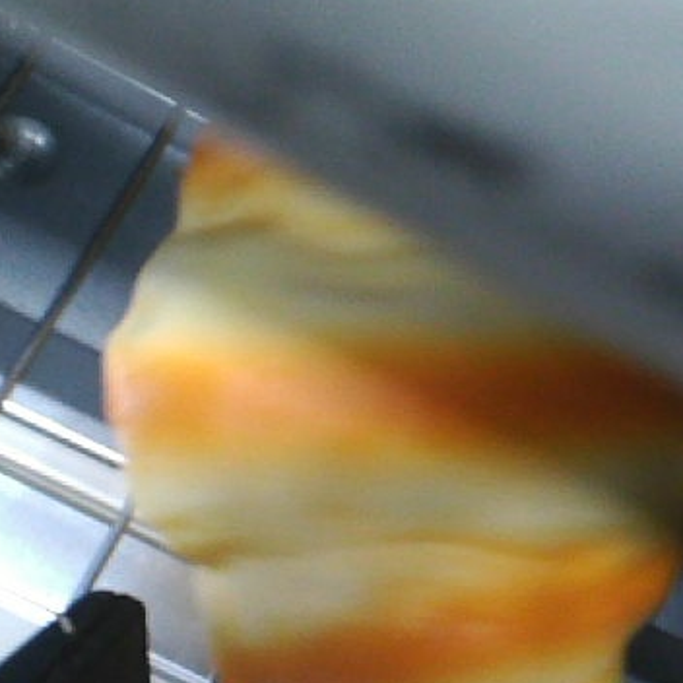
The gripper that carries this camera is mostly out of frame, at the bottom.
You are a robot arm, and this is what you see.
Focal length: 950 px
Give me the in-plane correction for aiming the gripper at the bread.
=> Move the gripper 0.0 cm to the right and 2.5 cm up.
